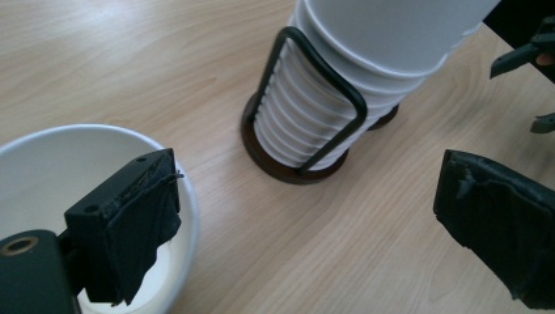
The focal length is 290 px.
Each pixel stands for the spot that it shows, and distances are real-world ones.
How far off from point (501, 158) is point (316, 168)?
272 millimetres

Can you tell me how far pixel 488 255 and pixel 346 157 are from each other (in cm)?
19.8

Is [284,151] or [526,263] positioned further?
[284,151]

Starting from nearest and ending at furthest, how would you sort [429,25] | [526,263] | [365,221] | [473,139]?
1. [526,263]
2. [429,25]
3. [365,221]
4. [473,139]

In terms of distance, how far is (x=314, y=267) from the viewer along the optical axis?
227mm

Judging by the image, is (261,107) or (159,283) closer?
(159,283)

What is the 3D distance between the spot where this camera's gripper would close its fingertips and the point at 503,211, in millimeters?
64

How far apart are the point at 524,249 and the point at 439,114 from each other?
33.5 centimetres

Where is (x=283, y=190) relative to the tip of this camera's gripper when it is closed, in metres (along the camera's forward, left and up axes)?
(0.135, 0.005, -0.022)

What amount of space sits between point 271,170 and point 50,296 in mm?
201

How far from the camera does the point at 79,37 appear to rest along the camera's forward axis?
0.849ft

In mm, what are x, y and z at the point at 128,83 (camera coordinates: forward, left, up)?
(252, 133, 66)

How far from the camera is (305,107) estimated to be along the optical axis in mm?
178

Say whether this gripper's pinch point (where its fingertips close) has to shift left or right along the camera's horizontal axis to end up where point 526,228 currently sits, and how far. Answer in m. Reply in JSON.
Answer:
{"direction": "right", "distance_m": 0.047}

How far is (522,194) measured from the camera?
0.065 metres

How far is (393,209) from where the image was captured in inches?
10.74

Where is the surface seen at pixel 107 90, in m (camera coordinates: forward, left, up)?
(0.244, 0.147, 0.057)

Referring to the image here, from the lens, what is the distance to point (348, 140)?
0.208 metres

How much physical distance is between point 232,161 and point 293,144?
0.063 metres

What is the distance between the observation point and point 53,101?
226 millimetres

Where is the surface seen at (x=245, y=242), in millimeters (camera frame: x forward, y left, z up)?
(220, 25, -66)

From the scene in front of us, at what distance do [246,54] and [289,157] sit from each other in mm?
144

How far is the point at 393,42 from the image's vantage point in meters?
0.129

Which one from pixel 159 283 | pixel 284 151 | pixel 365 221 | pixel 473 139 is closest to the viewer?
pixel 159 283

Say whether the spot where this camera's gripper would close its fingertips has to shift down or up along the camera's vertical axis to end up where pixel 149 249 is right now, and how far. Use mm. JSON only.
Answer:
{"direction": "down", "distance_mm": 18}

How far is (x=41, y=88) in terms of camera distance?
22.8 centimetres
